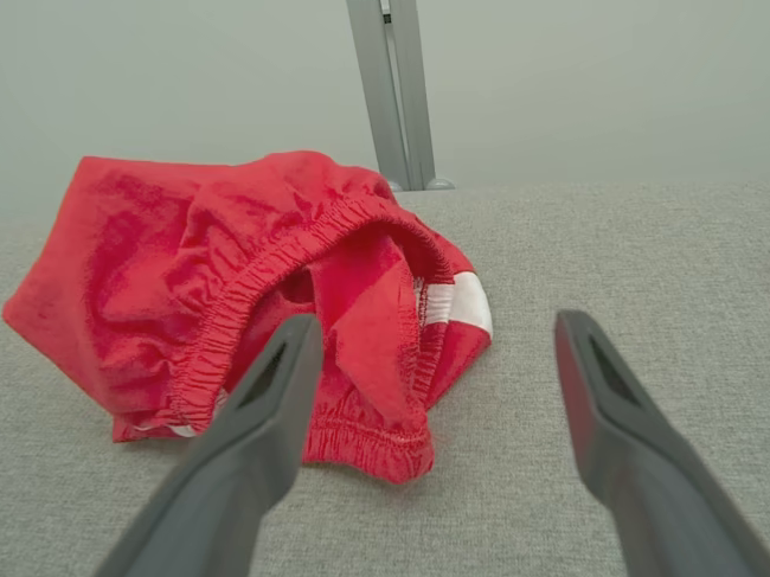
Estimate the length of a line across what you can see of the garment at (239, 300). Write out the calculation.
Actual size: about 19.5 cm
Edges: (31, 270), (489, 337)
Apparent size = sqrt((489 - 31)^2 + (337 - 270)^2) = 463 px
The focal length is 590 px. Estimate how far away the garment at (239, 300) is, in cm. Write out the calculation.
Distance from the camera = focal length * actual size / apparent size = 590 * 19.5 / 463 = 24.8 cm
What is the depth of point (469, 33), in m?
0.663
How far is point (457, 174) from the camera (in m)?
0.767
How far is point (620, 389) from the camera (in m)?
0.090
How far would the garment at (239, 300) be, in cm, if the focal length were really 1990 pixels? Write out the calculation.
Distance from the camera = focal length * actual size / apparent size = 1990 * 19.5 / 463 = 83.8 cm
